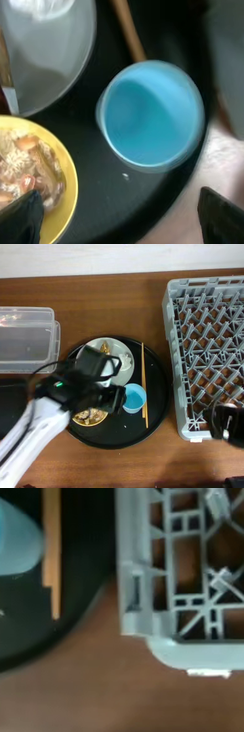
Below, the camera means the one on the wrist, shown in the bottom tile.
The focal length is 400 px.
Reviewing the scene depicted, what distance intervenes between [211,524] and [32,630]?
0.19m

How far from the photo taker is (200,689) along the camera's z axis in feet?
1.12

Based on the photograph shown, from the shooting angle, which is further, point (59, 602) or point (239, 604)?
point (59, 602)

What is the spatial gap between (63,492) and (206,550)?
149mm

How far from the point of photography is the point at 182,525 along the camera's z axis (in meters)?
0.33

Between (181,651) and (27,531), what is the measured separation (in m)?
0.17

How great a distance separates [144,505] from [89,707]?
19.5 centimetres

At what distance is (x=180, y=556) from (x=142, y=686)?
116 mm

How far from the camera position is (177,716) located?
1.141 ft

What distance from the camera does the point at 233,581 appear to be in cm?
31.7

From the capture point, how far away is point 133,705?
0.36 meters

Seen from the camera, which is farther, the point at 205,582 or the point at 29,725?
the point at 29,725

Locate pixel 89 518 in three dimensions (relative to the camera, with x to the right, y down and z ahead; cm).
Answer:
(-3.0, -8.6, 36.9)

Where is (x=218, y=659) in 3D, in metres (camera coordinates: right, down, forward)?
(0.070, 0.036, 0.306)

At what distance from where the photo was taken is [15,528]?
323mm

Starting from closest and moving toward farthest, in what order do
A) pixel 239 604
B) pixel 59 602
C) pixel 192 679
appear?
pixel 239 604 < pixel 192 679 < pixel 59 602

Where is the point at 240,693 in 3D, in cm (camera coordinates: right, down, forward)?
(9.3, 6.5, 33.2)

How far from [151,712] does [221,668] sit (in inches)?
3.17

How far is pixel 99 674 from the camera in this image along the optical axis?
37.0 cm

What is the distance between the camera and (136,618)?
25.8 cm

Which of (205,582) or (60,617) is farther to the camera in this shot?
(60,617)

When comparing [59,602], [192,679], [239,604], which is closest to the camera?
[239,604]

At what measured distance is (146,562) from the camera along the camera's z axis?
27.8 centimetres
